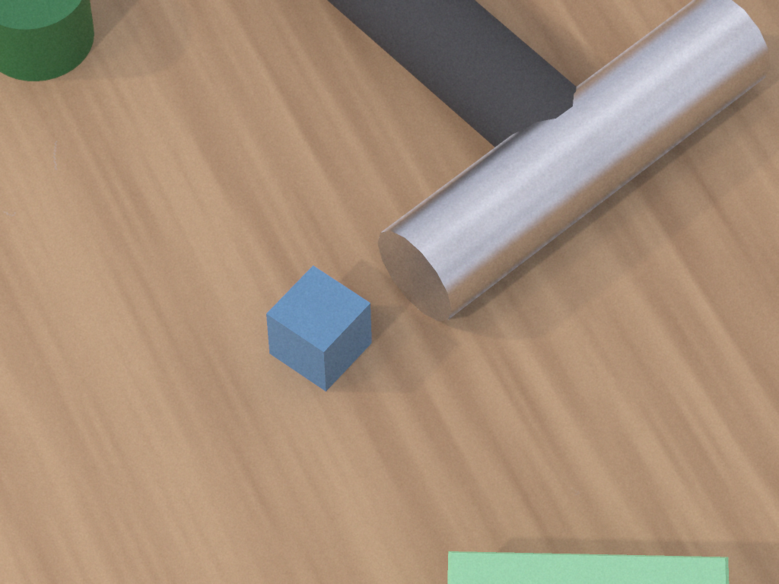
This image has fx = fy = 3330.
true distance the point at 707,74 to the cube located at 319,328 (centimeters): 12.1
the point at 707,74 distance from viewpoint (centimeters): 83.5
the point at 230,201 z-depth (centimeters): 84.4
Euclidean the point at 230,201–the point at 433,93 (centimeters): 6.2
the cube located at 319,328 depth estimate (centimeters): 80.1
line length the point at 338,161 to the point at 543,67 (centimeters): 5.8
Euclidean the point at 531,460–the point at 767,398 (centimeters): 6.0
